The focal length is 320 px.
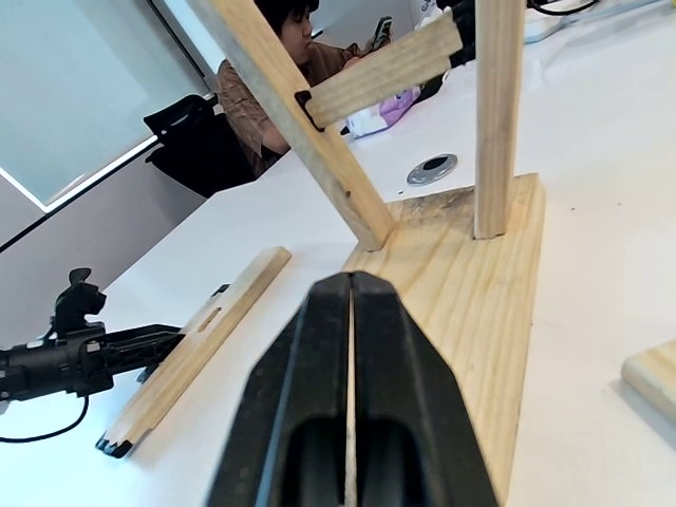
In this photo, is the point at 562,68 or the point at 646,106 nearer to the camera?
the point at 646,106

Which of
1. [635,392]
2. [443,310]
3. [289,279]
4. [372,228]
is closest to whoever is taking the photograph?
[635,392]

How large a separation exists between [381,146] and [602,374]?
0.46 meters

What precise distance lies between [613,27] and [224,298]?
0.60 m

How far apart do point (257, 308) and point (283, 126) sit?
0.18m

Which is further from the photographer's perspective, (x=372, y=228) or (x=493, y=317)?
(x=372, y=228)

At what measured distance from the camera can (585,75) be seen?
1.147ft

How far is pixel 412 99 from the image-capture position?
60.4 cm

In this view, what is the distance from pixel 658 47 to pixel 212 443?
0.55 m

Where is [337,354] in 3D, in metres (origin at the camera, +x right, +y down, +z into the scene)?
(-0.001, 0.017, 0.064)

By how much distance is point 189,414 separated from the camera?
26.2cm

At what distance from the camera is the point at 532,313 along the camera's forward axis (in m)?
0.17

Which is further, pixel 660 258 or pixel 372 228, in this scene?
pixel 372 228

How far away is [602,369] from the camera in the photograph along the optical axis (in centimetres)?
14.0

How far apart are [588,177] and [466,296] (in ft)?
0.47

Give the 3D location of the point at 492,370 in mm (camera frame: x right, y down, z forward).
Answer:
(66, 45, 142)

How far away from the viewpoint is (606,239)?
0.19 m

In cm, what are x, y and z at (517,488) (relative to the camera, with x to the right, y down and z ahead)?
(6.8, 8.6, 12.5)

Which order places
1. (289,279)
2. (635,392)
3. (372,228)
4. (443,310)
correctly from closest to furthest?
(635,392), (443,310), (372,228), (289,279)

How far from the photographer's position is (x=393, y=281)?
22.0 centimetres

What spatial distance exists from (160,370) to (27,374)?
0.10 m

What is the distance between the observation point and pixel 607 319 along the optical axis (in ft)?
0.51

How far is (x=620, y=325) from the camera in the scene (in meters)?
0.15
